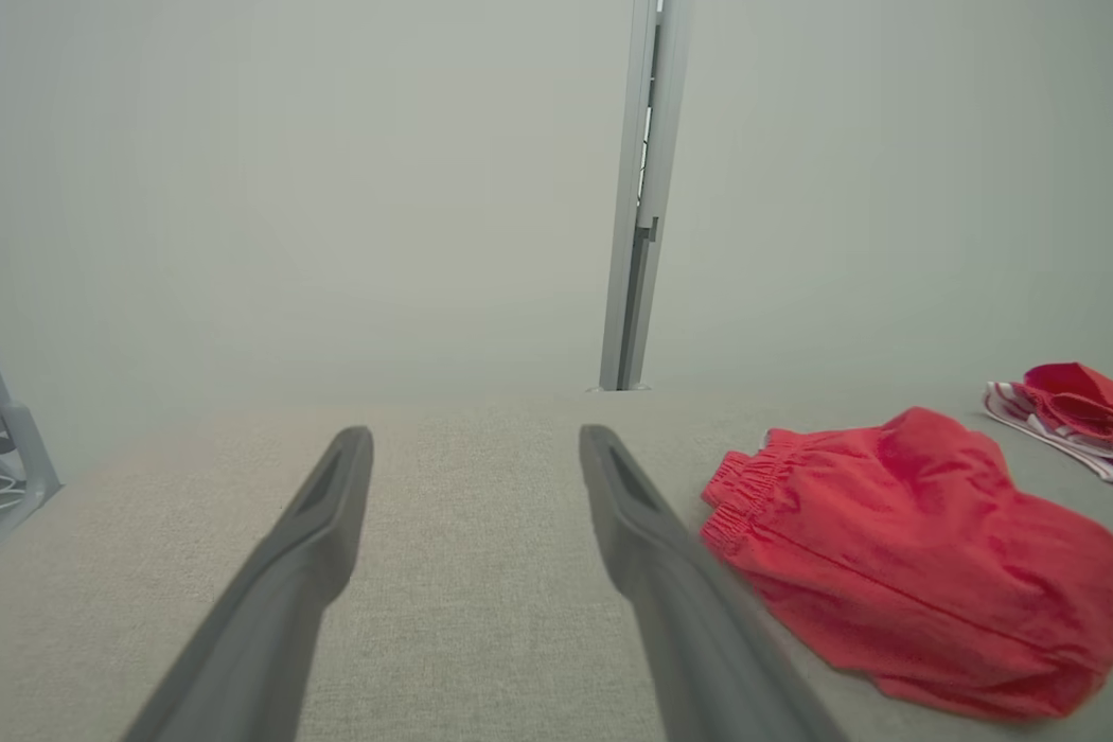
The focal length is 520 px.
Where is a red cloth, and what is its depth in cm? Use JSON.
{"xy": [939, 579], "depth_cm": 19.4}
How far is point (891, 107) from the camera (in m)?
0.664
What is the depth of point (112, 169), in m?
0.676
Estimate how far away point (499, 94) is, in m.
0.655
